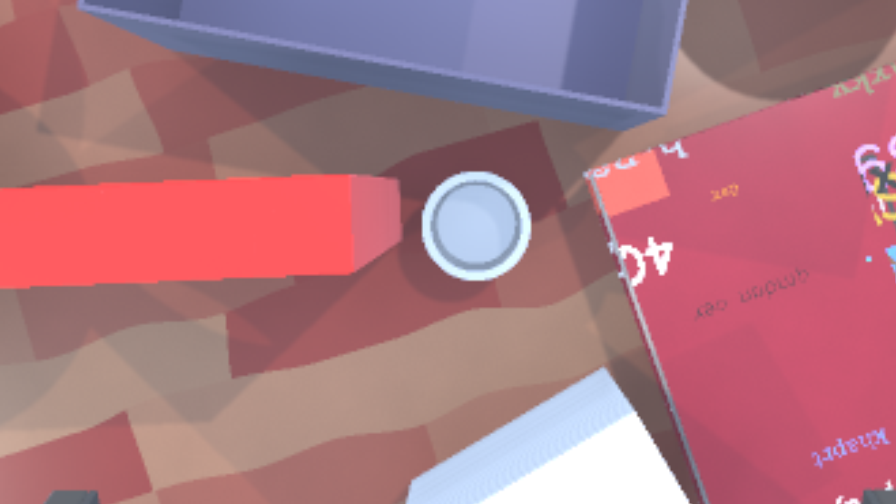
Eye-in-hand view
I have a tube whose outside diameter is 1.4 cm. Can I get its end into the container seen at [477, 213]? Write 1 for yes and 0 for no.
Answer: 1
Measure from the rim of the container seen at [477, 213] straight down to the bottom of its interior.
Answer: approximately 1.5 cm
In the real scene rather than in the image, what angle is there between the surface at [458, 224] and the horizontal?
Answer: approximately 0°
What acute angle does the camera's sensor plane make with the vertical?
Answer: approximately 85°
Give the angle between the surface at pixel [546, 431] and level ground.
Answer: approximately 90°
